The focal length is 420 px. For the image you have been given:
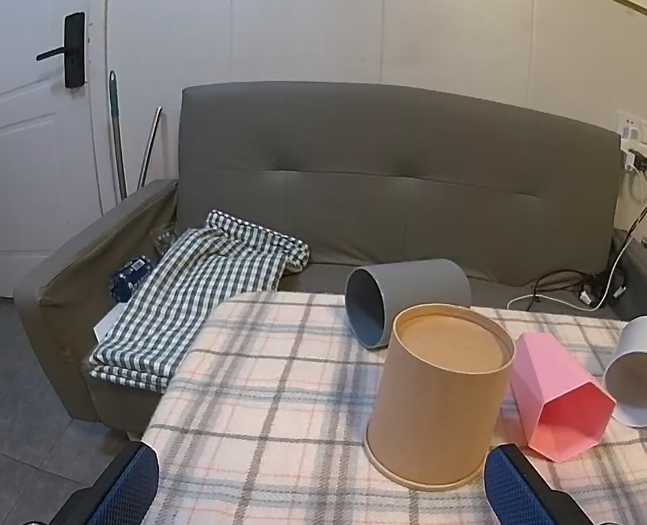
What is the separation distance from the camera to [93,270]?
0.747m

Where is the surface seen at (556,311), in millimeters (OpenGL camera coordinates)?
(536, -95, -842)

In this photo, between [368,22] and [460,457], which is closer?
[460,457]

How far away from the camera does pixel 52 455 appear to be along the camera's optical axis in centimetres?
76.7

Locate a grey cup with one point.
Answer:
(407, 301)

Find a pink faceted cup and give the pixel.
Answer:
(558, 402)

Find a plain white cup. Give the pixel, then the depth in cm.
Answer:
(643,372), 28.5 cm

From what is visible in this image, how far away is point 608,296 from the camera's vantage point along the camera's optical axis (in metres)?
0.896

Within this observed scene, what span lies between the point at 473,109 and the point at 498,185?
19.3 centimetres

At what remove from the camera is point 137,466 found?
0.084m

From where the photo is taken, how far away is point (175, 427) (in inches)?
10.11

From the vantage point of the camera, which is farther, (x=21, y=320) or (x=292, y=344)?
(x=21, y=320)

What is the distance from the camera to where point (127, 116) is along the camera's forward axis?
3.589 ft

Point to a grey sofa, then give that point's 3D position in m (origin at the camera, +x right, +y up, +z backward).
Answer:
(403, 207), at (0.190, 0.135, -0.976)

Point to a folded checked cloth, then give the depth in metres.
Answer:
(194,301), 0.747 metres

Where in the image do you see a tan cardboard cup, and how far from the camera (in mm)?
(440, 395), 199 mm

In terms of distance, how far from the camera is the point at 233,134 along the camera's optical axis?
0.990m

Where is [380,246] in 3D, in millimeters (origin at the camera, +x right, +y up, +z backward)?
(138, 39, -1003)

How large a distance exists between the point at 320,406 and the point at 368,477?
0.234ft

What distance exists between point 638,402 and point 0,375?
5.070ft

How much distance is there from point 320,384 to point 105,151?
117.1 centimetres

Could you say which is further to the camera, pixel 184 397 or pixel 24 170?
pixel 24 170

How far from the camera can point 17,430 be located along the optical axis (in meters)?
0.818
